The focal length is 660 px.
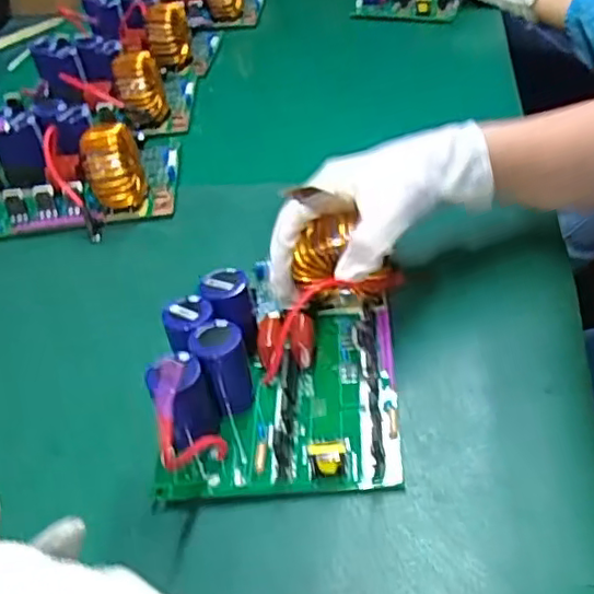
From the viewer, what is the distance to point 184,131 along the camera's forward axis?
0.712 metres

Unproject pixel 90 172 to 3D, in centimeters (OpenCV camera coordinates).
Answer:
(-15.9, -9.4, 55.5)

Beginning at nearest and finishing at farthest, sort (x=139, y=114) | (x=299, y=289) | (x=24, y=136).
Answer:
(x=299, y=289) → (x=24, y=136) → (x=139, y=114)

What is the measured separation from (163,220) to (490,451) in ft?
1.128

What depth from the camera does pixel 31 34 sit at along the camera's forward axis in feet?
3.229

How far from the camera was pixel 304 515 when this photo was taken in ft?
1.127

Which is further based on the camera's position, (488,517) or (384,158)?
(384,158)

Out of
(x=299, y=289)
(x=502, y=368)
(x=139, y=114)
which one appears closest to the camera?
(x=502, y=368)

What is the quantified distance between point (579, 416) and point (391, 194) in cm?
17.9

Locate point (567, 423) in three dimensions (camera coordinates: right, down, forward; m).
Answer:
(0.155, 0.073, 0.353)

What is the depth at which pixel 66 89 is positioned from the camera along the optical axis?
71.2 cm

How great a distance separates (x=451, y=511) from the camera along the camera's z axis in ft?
1.067

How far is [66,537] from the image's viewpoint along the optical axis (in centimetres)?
23.4

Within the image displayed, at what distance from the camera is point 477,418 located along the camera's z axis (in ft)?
1.214

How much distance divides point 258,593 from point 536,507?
148 mm

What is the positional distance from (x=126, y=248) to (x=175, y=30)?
34.3 centimetres

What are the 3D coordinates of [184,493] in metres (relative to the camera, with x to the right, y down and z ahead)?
(-0.059, 0.109, 0.354)

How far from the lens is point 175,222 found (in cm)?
57.1

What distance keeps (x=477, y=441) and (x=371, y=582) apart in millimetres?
102

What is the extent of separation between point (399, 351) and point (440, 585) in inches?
6.29

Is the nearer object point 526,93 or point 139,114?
point 139,114

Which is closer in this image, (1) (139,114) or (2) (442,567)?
(2) (442,567)

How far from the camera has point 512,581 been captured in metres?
0.290
